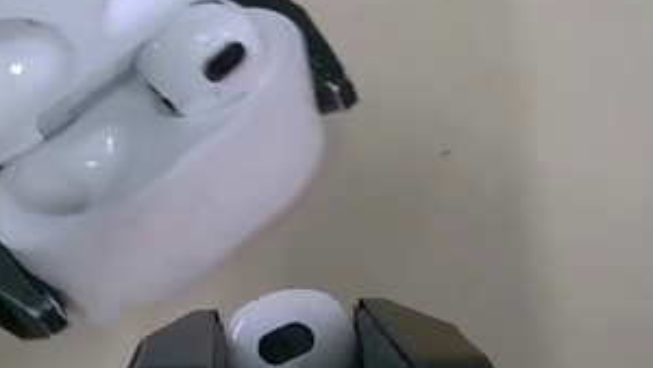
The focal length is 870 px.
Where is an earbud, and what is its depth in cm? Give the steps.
Pixel: (203, 59)
Endpoints: (156, 90), (255, 24)
Apparent size = √((255 − 156)² + (90 − 24)²) = 119 px
Actual size ≈ 1.7 cm
Depth = focal length × actual size ÷ apparent size = 870 × 1.7 ÷ 119 = 12.4 cm
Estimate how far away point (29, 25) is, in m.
0.13
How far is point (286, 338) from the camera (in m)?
0.10
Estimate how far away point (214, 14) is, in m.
0.13
